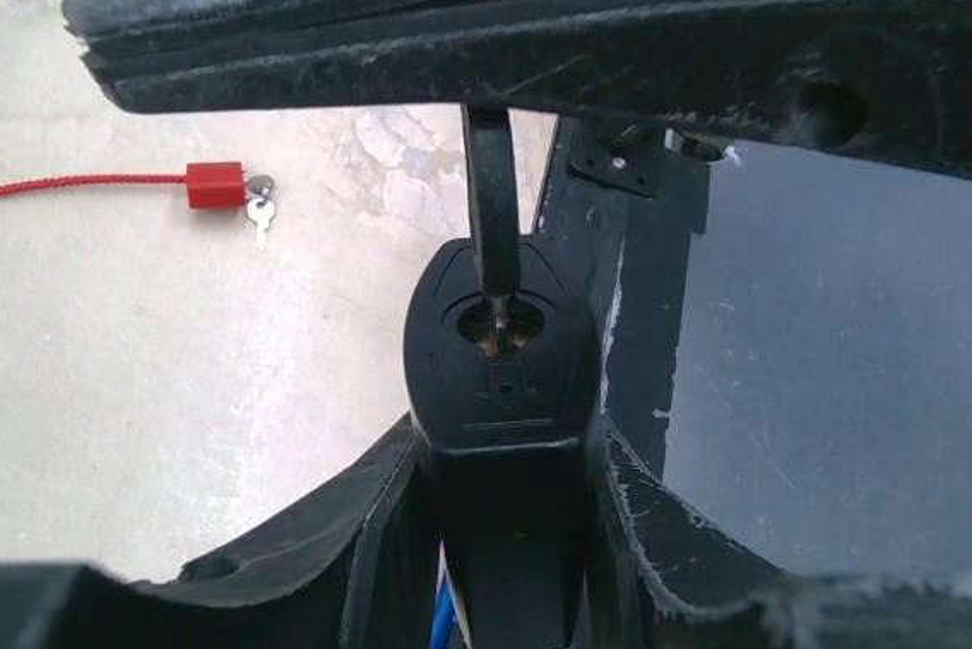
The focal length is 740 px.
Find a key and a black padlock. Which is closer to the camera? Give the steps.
Key: pixel (257, 209), depth ≈ 44.5 cm
Black padlock: pixel (498, 382), depth ≈ 10.0 cm
Depths: 10.0 < 44.5
Closer: black padlock
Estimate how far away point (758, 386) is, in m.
0.510
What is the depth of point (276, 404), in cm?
40.7
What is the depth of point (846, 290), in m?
0.571
